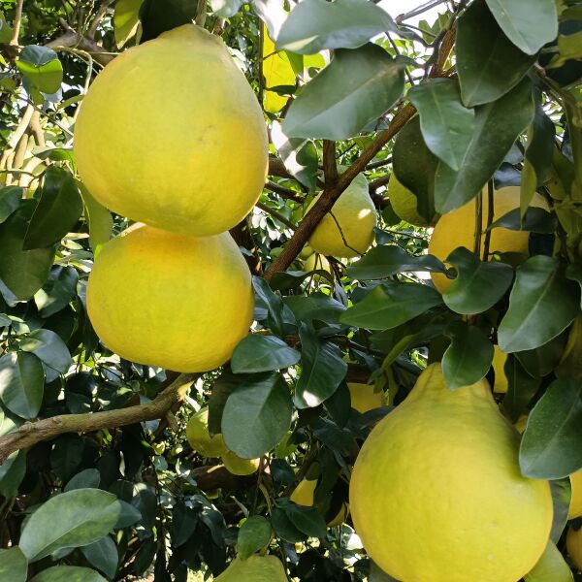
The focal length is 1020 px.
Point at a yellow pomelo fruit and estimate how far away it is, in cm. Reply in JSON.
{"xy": [447, 490], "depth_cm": 75.5}
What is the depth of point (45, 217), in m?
0.946
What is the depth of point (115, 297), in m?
0.868
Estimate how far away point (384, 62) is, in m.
0.748
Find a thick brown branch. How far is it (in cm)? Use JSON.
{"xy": [335, 193], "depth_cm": 103.5}
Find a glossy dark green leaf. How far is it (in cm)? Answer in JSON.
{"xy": [484, 146], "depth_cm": 72.6}
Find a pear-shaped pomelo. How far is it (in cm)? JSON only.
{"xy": [174, 135], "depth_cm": 74.0}
